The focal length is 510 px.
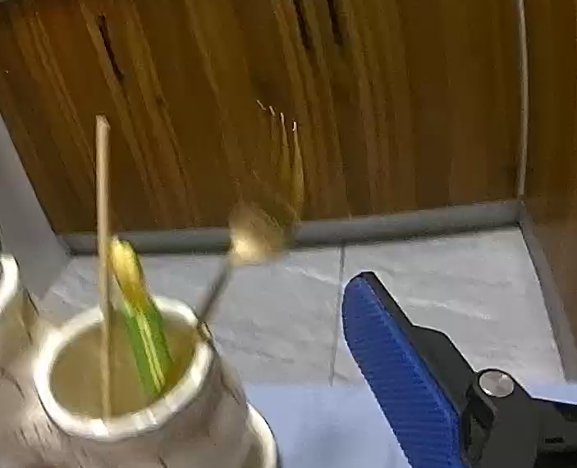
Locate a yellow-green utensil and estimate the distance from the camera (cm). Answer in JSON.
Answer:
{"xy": [141, 317], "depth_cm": 22.8}

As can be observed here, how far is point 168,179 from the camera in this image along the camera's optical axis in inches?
45.21

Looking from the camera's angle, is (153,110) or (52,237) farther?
(52,237)

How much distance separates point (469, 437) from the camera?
81mm

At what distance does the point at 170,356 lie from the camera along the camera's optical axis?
0.233m

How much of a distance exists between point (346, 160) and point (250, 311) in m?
0.387

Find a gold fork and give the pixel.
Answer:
(264, 217)

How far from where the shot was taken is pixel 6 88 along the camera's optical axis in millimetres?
1029

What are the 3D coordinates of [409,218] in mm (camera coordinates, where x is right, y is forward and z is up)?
(283, 1150, 28)

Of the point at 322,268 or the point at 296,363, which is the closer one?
the point at 296,363

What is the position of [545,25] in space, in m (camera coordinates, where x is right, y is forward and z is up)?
(0.460, 0.730, 0.317)

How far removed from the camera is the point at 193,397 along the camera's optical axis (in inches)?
7.59

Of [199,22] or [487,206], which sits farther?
[487,206]

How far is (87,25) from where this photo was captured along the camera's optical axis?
0.922 meters

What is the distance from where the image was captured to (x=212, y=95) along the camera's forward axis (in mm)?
1003

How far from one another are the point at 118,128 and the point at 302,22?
1.581 feet

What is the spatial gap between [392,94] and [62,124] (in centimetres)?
75.0

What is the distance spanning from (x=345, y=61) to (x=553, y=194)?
477mm

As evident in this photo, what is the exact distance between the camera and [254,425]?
278 millimetres
